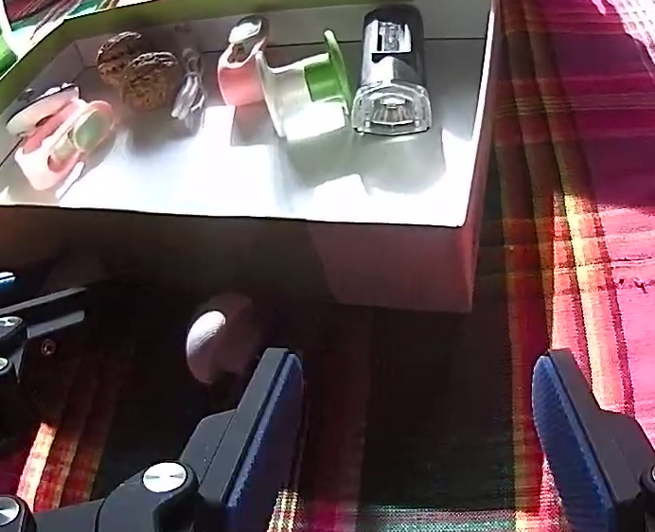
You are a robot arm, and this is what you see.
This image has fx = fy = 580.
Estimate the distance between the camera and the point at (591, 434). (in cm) Approximately 8.5 centimeters.
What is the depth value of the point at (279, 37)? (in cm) Approximately 26.0 centimeters.
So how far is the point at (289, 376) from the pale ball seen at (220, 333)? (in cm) Approximately 3.5 centimeters.
